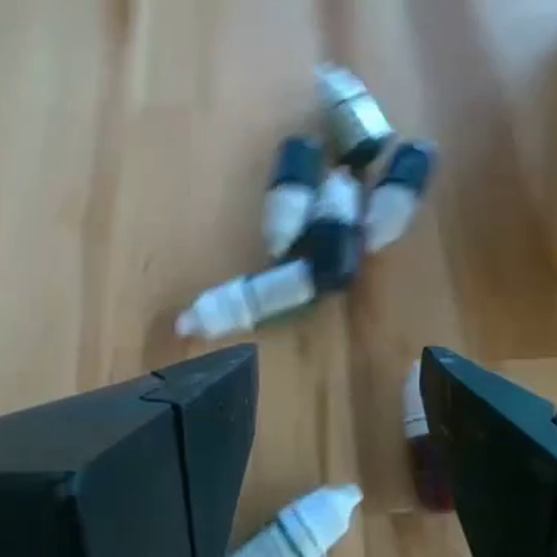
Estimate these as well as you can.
How far left or right should I steer the arm to line up with the red-filled bottle at (432,500)? Tell me briefly.
It's 3.2 centimetres to the right.
In the camera on the hand, the red-filled bottle at (432,500) is how much up or down from the gripper center line? Tell me briefly.
Roughly 6.6 centimetres down.
What forward distance along the gripper's pointing direction separates the fingertips from the red-filled bottle at (432,500)? Tell me briefly.
3.0 centimetres.
